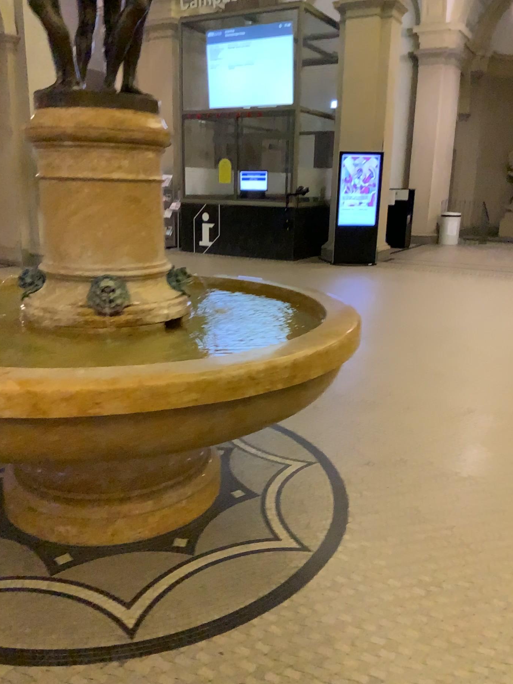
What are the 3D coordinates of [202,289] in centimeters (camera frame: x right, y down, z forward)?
(-23, -22, 254)

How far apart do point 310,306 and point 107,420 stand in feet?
4.22

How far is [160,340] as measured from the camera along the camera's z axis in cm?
216

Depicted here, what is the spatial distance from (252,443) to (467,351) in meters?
2.36

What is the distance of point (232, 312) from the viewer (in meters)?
2.44

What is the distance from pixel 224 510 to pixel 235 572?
1.30 feet

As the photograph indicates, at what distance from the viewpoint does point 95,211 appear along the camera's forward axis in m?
2.05

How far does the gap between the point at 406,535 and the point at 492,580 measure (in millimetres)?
333

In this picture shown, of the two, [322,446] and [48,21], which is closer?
[48,21]

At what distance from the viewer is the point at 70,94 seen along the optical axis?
6.58 ft

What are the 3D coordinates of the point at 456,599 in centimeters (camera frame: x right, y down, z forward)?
(63, 81, 187)

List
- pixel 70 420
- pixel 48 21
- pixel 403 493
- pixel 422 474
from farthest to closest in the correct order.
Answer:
pixel 422 474
pixel 403 493
pixel 48 21
pixel 70 420

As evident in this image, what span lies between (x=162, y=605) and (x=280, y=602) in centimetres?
36

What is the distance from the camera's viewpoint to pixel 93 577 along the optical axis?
6.30ft

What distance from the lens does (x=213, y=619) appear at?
1744 millimetres

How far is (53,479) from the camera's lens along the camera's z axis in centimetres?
218

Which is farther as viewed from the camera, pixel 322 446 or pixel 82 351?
pixel 322 446

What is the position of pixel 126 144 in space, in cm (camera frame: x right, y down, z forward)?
(-44, -67, 200)

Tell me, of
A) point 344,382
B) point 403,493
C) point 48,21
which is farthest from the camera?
point 344,382

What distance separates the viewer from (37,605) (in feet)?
5.85

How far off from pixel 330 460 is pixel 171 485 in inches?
34.2

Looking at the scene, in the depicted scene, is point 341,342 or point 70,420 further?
point 341,342

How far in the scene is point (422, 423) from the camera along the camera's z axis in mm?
3226
